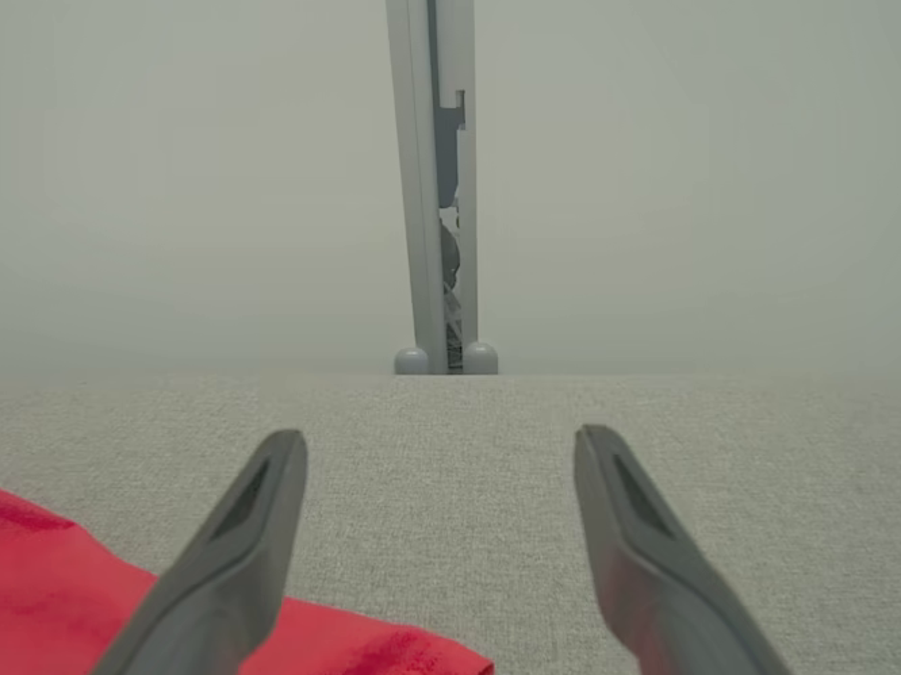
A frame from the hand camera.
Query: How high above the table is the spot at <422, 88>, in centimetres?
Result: 15.2 cm
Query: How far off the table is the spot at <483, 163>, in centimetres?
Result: 8.5 cm
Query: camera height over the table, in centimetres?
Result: 20.1 cm
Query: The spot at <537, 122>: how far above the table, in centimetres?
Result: 12.2 cm
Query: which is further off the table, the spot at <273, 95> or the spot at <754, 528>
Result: The spot at <273, 95>
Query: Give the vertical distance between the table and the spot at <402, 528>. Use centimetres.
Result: 0.0 cm
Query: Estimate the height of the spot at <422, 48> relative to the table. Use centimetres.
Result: 18.6 cm
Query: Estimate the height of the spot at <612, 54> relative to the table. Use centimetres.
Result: 17.9 cm
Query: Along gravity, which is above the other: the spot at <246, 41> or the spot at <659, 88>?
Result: The spot at <246, 41>
